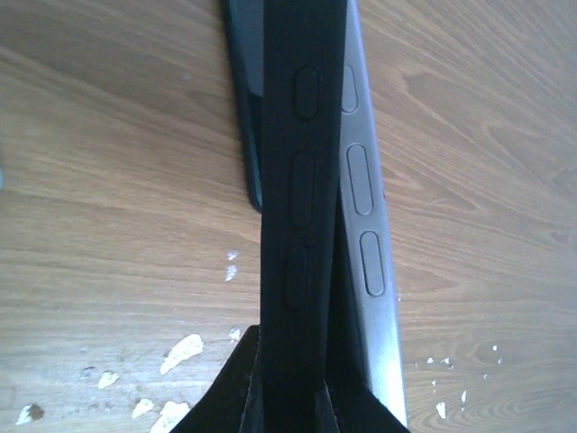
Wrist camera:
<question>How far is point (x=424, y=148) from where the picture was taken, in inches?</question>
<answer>10.8 inches</answer>
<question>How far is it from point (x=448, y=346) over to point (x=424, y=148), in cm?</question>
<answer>18.8 centimetres</answer>
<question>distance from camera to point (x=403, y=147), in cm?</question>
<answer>26.2 centimetres</answer>
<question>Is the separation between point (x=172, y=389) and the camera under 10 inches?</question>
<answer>yes</answer>
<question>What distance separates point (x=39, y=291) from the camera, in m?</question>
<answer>0.162 metres</answer>
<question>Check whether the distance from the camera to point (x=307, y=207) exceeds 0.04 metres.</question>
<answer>yes</answer>
